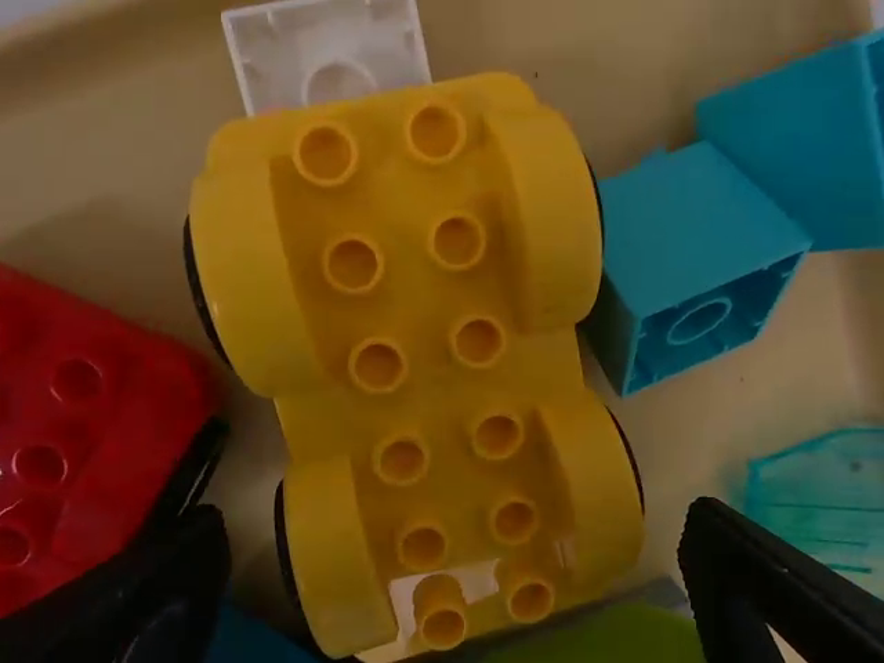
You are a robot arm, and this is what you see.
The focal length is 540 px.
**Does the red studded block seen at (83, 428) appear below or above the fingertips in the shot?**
The red studded block seen at (83, 428) appears above the fingertips in the shot.

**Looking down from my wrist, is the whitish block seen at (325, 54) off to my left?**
Yes.

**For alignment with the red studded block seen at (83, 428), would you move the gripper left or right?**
Left, I think.

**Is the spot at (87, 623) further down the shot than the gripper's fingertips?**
Yes.

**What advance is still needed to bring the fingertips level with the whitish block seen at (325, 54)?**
The whitish block seen at (325, 54) is 0.034 meters ahead.

